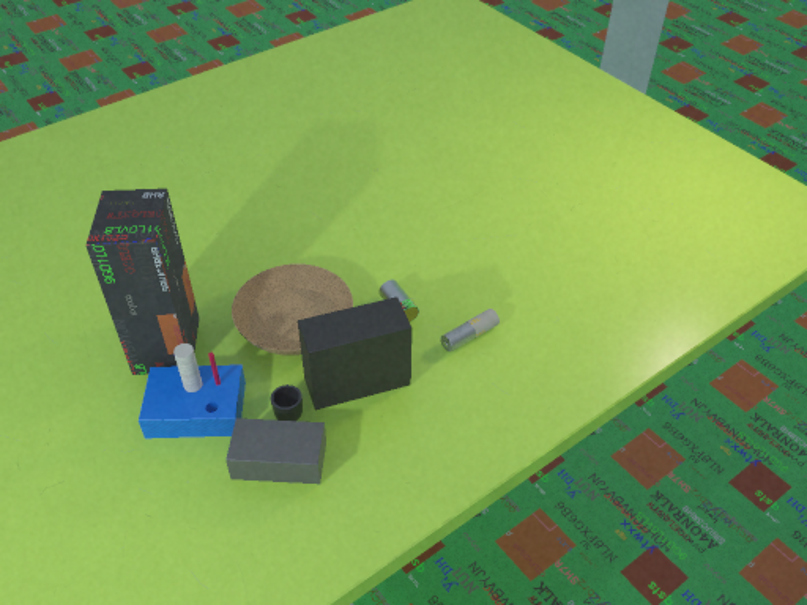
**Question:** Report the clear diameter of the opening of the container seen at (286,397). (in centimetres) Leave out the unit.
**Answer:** 3

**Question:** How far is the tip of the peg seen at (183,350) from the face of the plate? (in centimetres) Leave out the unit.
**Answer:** 5

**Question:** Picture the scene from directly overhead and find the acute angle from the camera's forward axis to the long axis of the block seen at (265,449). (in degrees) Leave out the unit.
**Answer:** 87

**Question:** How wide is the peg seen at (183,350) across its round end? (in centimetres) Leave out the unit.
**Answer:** 2

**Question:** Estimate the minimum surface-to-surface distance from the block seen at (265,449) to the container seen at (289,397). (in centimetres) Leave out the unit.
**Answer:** 2

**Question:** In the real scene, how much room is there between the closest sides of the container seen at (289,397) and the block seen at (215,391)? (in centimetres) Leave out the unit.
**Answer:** 3

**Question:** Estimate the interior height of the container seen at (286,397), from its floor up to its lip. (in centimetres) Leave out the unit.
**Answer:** 2

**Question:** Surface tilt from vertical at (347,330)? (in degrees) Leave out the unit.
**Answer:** 90

